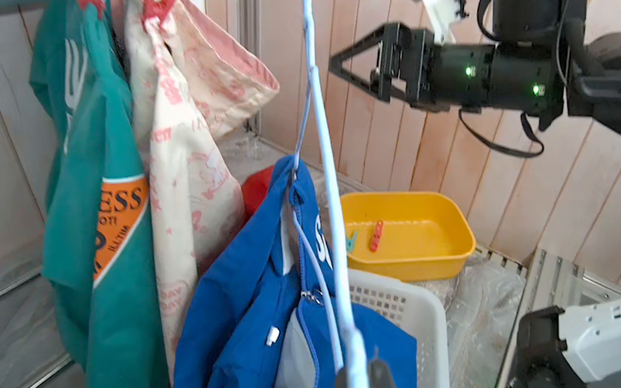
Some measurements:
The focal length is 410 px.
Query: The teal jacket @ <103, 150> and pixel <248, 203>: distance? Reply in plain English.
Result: The teal jacket @ <103, 150> and pixel <248, 203> sit about 5.9in from each other.
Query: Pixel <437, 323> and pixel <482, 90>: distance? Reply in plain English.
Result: Pixel <437, 323> and pixel <482, 90> sit about 11.8in from each other.
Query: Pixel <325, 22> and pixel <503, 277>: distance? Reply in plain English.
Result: Pixel <325, 22> and pixel <503, 277> sit about 22.8in from each other.
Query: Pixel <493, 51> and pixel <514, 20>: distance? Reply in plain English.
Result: Pixel <493, 51> and pixel <514, 20> sit about 1.4in from each other.
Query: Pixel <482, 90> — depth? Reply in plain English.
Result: The estimated depth of pixel <482, 90> from the camera is 13.6in.
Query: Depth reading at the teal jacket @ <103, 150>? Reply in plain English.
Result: The distance between the lens and the teal jacket @ <103, 150> is 14.5in.
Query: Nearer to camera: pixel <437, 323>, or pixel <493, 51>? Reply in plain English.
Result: Comparing pixel <437, 323> with pixel <493, 51>, the nearer to the camera is pixel <493, 51>.
